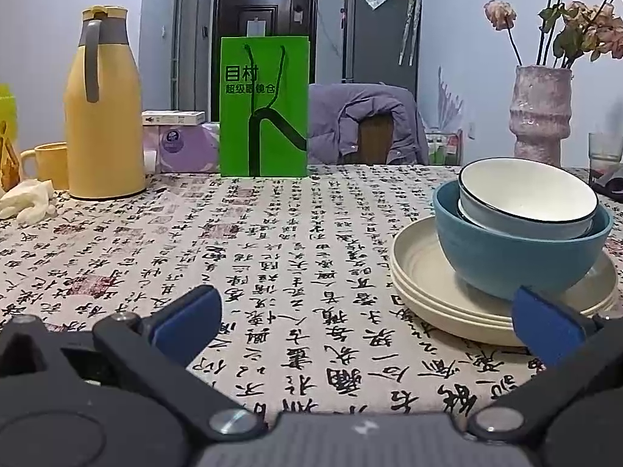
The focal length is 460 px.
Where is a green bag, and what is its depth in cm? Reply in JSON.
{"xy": [263, 94], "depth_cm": 85.5}
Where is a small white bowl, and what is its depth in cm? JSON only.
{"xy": [523, 198], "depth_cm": 36.8}
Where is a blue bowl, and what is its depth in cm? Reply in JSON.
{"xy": [493, 261], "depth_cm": 30.5}
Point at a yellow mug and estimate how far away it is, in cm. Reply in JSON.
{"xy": [50, 157], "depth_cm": 68.3}
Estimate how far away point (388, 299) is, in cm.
39.0
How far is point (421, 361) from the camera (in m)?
0.294
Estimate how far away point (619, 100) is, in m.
1.126
